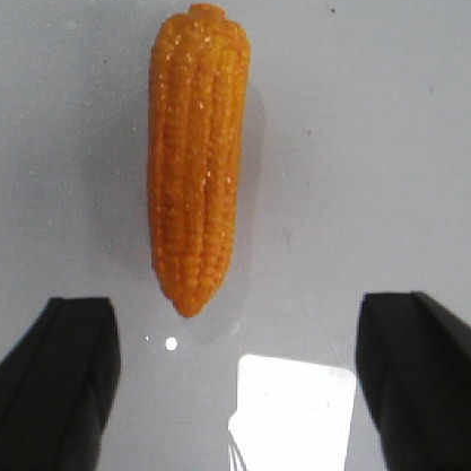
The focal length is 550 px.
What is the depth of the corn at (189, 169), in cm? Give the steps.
Actual size ≈ 13.8 cm
Edges: (178, 309), (204, 3)
Size in pixels = sqrt((204 - 178)^2 + (309 - 3)^2) = 307 px
Depth = focal length * actual size / size in pixels = 550 * 13.8 / 307 = 24.7 cm
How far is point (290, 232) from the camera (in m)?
0.280
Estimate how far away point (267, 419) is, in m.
0.273
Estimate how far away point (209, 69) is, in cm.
24.0
